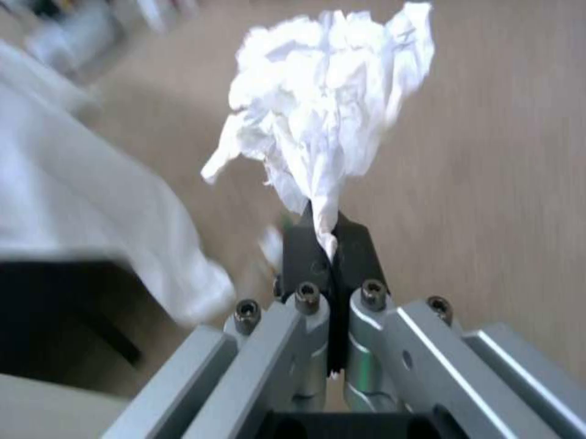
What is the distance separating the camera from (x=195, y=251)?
63.6 cm

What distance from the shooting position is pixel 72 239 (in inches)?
15.40

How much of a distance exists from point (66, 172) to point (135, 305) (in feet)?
0.93

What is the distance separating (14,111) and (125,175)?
0.14 m

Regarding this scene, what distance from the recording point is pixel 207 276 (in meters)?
0.64

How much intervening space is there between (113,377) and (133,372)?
4.0cm

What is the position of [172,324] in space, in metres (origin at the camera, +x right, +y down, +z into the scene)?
(-0.273, 0.185, 0.656)

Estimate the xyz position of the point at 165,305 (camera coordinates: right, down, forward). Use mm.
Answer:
(-249, 133, 568)

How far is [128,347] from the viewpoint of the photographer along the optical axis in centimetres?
57.5

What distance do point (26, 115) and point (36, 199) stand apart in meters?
0.09

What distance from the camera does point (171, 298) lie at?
57.1cm

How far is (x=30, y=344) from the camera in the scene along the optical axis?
0.46 meters

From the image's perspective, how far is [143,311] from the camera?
62.3 centimetres

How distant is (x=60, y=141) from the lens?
409 mm

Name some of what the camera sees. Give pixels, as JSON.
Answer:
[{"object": "crumpled tissue", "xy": [327, 115]}]
